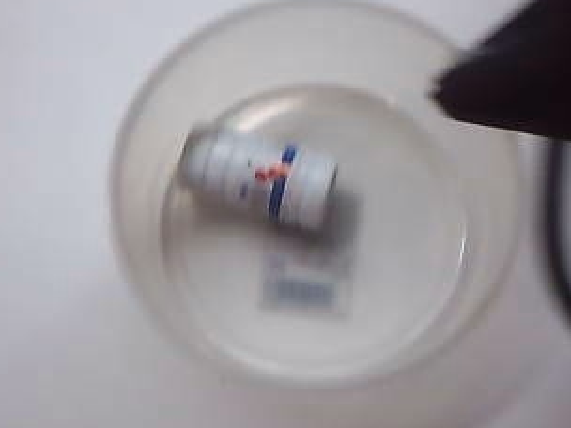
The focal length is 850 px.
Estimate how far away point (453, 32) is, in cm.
39.1
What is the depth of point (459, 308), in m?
0.375
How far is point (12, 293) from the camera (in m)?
0.385
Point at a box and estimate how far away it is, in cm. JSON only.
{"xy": [314, 188], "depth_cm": 34.9}
